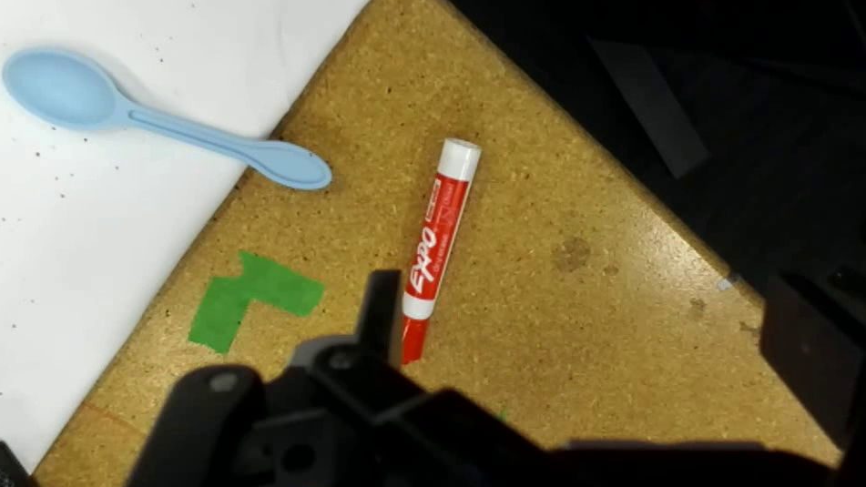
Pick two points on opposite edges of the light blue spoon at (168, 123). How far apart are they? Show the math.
Physical size ~ 14.4 cm
Opposite edges: (2, 68), (331, 177)
Size in the image = sqrt((331 - 2)**2 + (177 - 68)**2) = 347 px
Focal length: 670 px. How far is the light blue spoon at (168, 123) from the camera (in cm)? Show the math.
Depth = focal length * physical size / size in the image = 670 * 14.4 / 347 = 27.8 cm
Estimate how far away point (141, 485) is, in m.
0.085
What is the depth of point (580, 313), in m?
0.356
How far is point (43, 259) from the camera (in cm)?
31.7
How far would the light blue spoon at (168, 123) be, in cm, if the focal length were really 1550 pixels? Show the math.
Depth = focal length * physical size / size in the image = 1550 * 14.4 / 347 = 64.3 cm
